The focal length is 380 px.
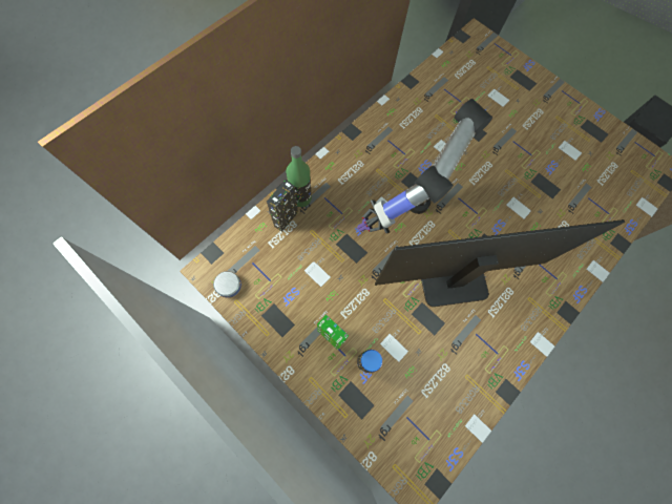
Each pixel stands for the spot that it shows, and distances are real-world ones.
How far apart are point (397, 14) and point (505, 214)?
119.1 centimetres

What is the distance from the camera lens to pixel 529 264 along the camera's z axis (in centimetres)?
121.9

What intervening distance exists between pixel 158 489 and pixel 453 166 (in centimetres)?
177.4

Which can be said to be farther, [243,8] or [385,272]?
[243,8]

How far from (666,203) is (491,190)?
33.87 inches

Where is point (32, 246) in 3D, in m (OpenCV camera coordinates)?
(-1.570, -0.030, 1.962)

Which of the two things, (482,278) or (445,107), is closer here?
(482,278)

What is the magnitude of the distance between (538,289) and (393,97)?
91.6 centimetres

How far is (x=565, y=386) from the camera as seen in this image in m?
1.837

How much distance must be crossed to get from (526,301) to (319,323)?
0.730m

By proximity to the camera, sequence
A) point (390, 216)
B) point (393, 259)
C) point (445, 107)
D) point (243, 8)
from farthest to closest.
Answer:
point (445, 107)
point (243, 8)
point (390, 216)
point (393, 259)

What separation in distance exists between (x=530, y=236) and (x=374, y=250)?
1.740ft

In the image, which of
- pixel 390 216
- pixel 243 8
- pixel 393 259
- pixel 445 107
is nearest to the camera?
pixel 393 259

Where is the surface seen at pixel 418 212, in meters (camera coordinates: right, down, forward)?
(0.296, -0.141, 1.363)

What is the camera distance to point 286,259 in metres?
1.306

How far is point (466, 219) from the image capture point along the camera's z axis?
1.378 meters

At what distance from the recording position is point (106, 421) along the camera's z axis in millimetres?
1717

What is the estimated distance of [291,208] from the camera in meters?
1.272

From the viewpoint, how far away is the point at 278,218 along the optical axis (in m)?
1.228

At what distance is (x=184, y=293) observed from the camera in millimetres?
1913

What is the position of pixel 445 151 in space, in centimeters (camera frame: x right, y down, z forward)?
(27.5, -25.2, 95.3)

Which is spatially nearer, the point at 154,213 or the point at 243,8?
the point at 243,8

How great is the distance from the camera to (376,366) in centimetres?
107.9
